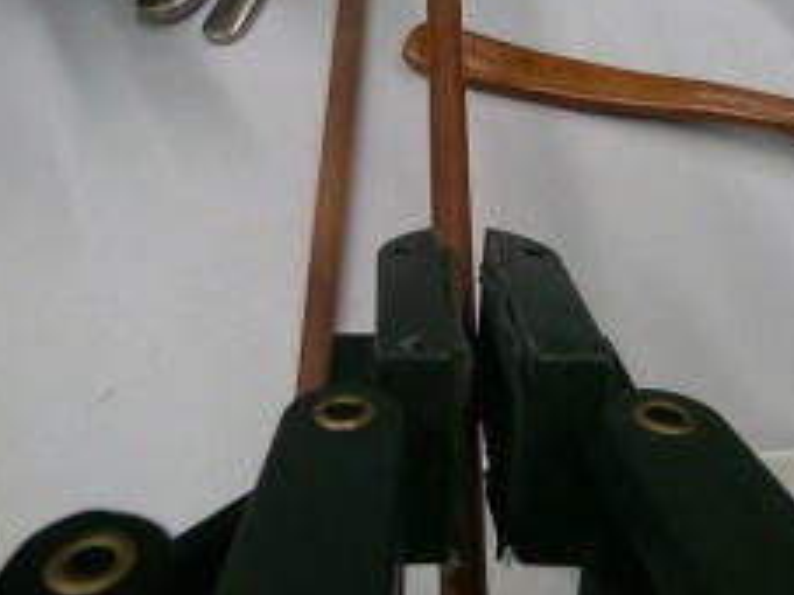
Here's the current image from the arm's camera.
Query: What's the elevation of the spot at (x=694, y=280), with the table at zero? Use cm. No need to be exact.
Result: 0
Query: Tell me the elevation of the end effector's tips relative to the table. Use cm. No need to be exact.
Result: 5
